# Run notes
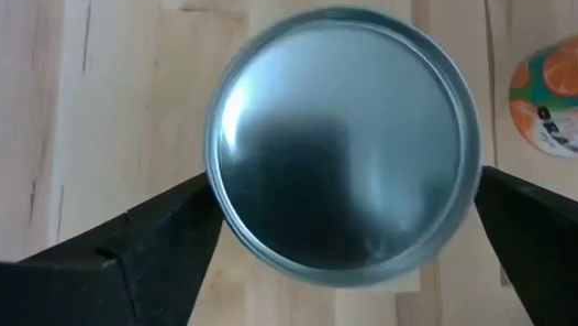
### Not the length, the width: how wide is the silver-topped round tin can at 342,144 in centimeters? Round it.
~7 centimetres.

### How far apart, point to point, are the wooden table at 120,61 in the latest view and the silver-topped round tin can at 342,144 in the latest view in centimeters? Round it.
~14 centimetres.

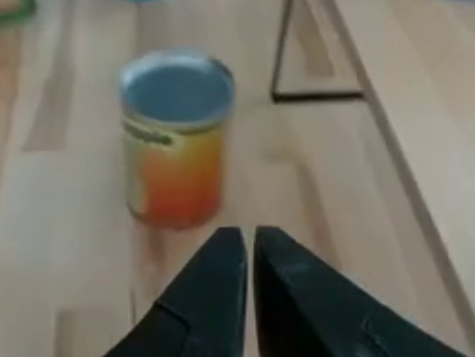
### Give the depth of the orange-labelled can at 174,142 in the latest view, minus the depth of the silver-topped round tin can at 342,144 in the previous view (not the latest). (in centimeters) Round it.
25 centimetres.

